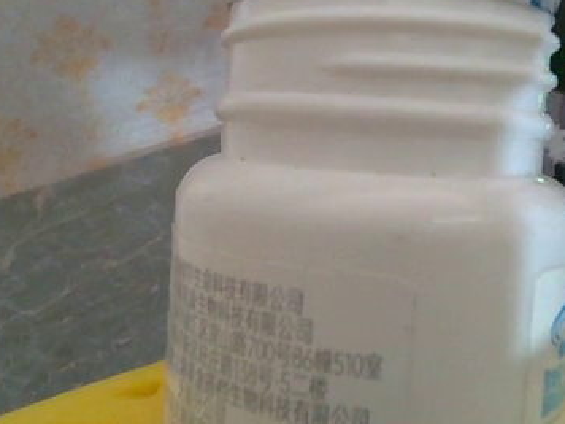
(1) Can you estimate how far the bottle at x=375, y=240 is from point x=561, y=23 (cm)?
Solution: 19.3 cm
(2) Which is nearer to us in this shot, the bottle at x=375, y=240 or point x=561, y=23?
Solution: the bottle at x=375, y=240
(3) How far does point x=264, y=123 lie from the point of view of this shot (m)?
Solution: 0.058 m
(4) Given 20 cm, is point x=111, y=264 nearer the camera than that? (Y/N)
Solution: N
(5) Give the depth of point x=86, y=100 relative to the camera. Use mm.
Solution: 526 mm
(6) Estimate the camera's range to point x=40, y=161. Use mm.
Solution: 531 mm
